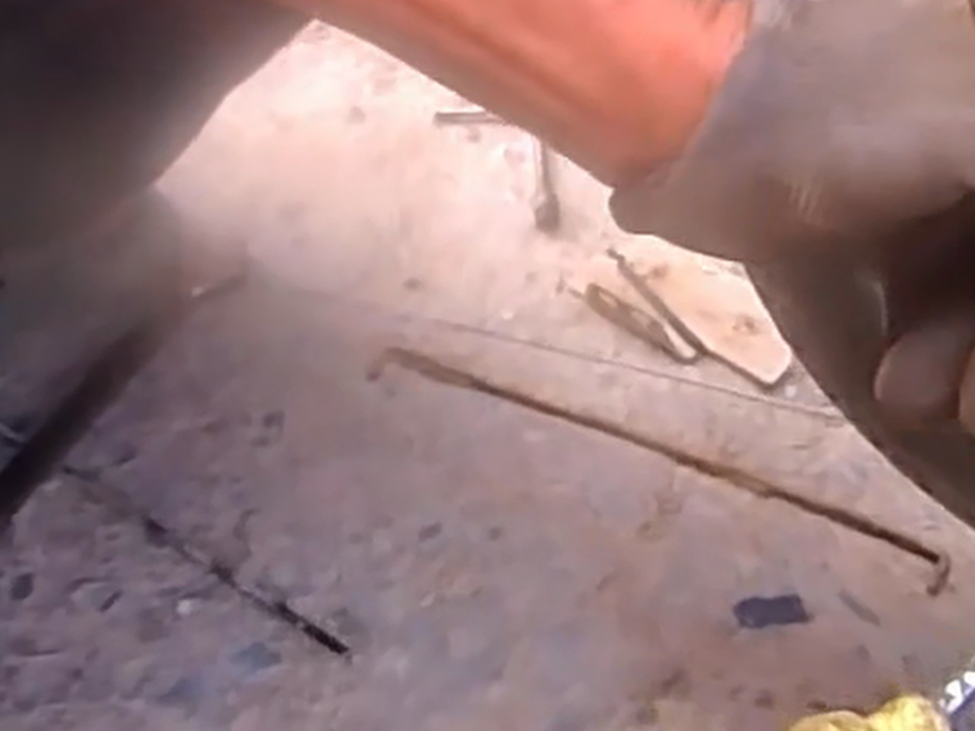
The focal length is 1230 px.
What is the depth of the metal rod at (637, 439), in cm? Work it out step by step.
Edge pixels: (390, 346), (946, 582)
Physical size ≈ 31.2 cm
Apparent size = √((946 − 390)² + (582 − 346)²) = 604 px
Distance from the camera = focal length × physical size ÷ apparent size = 1230 × 31.2 ÷ 604 = 63.5 cm
